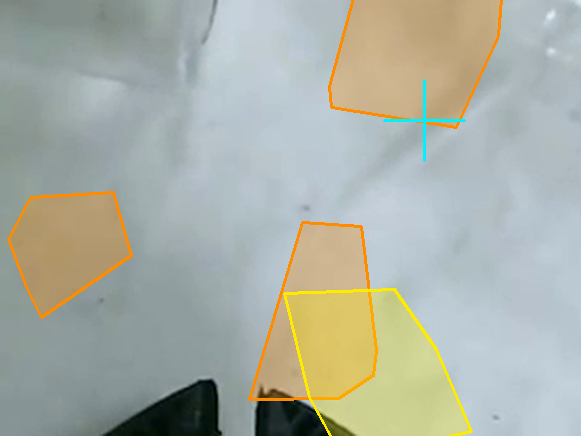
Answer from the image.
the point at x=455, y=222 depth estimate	0.141m.
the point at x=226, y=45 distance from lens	0.141m.
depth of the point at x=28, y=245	0.138m.
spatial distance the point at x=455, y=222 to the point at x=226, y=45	0.048m.
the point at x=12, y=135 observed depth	0.138m.
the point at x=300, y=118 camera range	0.141m.
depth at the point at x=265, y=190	0.140m.
